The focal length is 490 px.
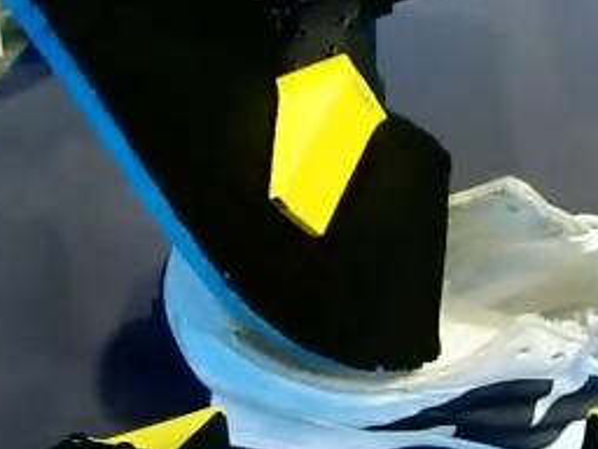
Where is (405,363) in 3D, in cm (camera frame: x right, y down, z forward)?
(3.1, 4.2, 14.3)

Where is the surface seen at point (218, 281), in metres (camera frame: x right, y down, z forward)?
(-0.015, 0.010, 0.090)

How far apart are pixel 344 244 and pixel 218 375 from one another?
7.1 cm

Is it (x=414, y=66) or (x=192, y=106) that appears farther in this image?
(x=414, y=66)

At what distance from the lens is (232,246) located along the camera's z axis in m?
0.094

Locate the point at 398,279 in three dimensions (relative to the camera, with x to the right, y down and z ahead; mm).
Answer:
(29, 16, 144)

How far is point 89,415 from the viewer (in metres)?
0.225

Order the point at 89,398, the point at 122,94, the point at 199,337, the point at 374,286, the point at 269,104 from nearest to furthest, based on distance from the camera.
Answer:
the point at 122,94, the point at 269,104, the point at 374,286, the point at 199,337, the point at 89,398

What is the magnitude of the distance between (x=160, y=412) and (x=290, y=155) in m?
0.172

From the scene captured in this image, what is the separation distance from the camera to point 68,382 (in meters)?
0.235

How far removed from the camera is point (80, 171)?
0.316 meters

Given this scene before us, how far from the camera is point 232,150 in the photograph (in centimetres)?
10.0

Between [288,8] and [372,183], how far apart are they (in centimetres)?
6.3

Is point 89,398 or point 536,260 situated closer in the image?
point 536,260

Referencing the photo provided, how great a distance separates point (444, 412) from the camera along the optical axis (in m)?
0.166

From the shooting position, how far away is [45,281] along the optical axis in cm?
26.9

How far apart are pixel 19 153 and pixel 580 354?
373mm

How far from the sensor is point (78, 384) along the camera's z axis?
0.234m

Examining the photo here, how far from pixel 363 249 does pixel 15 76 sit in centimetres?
40.1

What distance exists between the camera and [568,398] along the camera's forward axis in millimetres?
161

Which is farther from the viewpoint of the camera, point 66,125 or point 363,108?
point 66,125

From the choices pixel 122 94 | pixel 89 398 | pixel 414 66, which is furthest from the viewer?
pixel 414 66

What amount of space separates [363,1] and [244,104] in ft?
0.195
